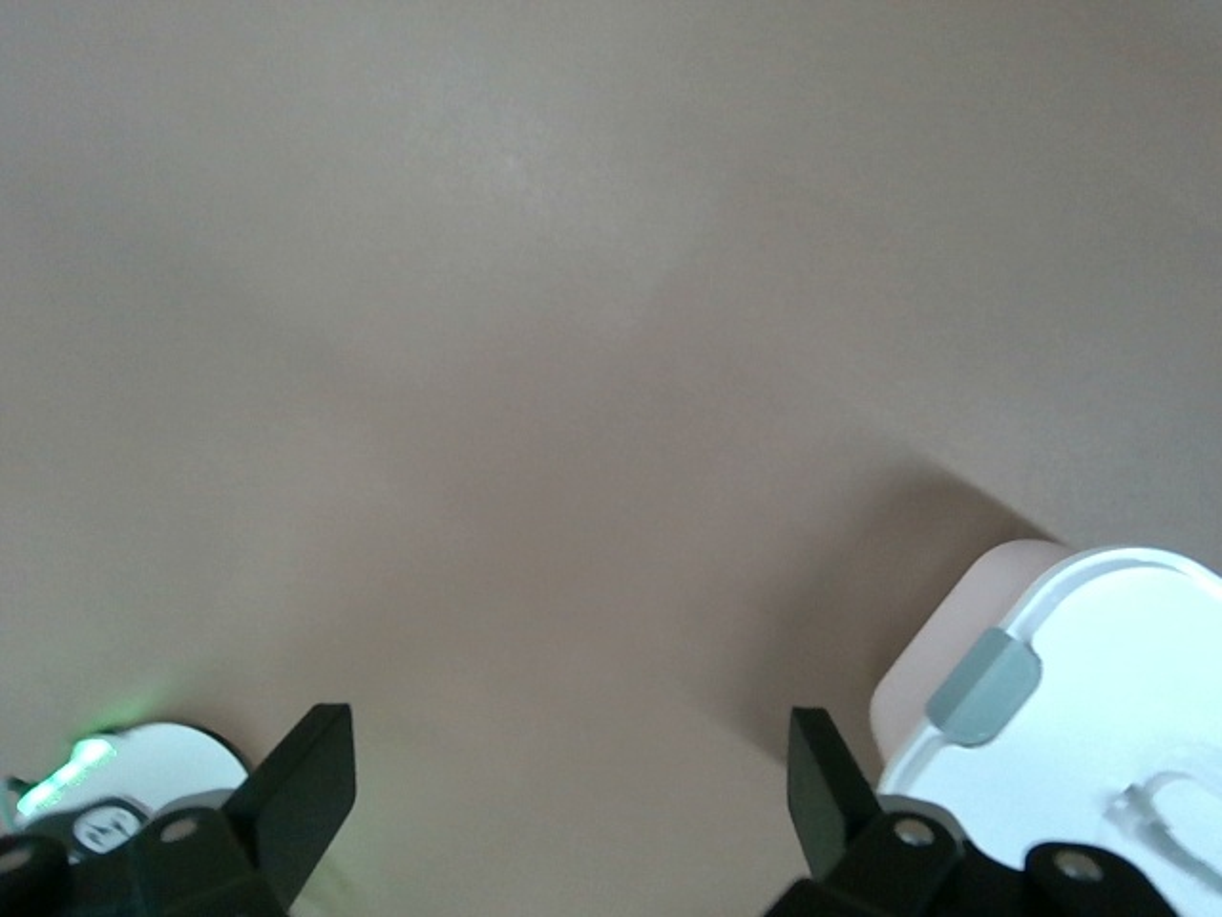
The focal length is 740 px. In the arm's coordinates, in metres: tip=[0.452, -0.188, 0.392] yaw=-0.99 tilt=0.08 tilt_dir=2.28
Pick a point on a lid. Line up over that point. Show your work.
Lid: pixel (1072, 730)
Spot straight below the gripper: (645, 497)
Gap right in the image ≈ 0.238 m
Gap up in the image ≈ -0.110 m
Image right, in the arm's axes = (cos(yaw), sin(yaw)) = (cos(-0.99), sin(-0.99)) = (0.549, -0.836)
Image up, in the arm's axes = (-sin(yaw), cos(yaw)) = (0.836, 0.549)
Move = gap right · image right + gap up · image up = 0.238 · (0.549, -0.836) + (-0.110) · (0.836, 0.549) = (0.039, -0.259) m
Target = tip + move = (0.452, -0.188) + (0.039, -0.259) = (0.491, -0.447) m
Distance to move = √(0.039² + (-0.259)²) = 0.262 m
Already lined up (within 0.02 m)? 0.262 ≥ 0.02, so no
